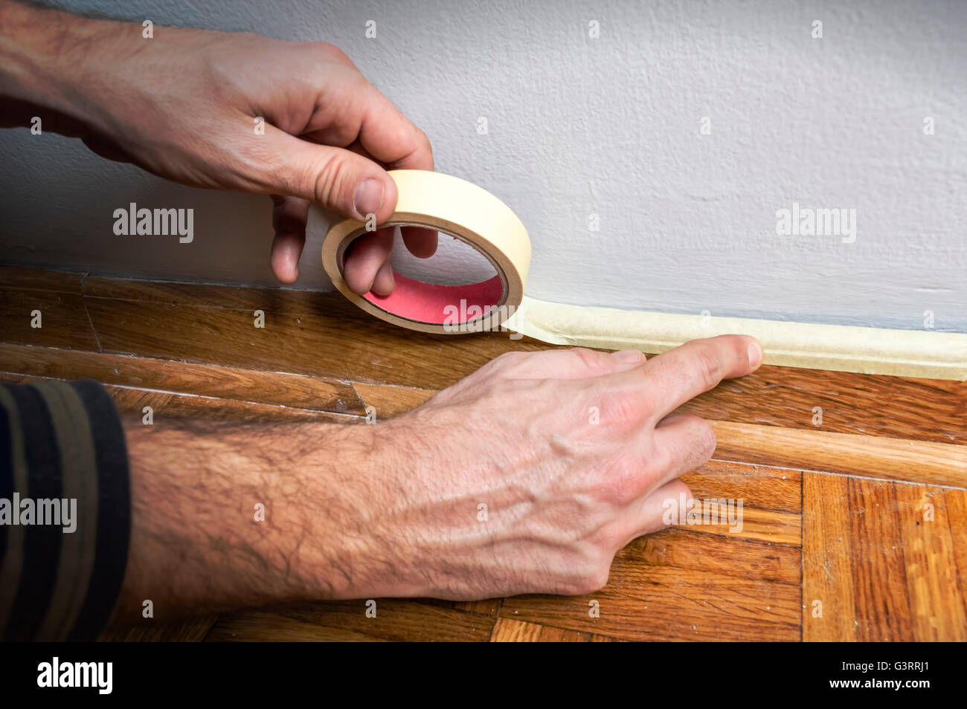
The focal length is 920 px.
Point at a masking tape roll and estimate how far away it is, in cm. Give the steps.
Pixel: (461, 224)
Edge pixels: (322, 249), (529, 261)
Apparent size = √((529 - 322)² + (261 - 249)²) = 207 px
Physical size ≈ 10.3 cm
Depth = focal length · physical size / apparent size = 920 · 10.3 / 207 = 45.8 cm
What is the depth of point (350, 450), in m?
0.42
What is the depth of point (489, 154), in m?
0.47
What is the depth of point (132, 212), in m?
0.55
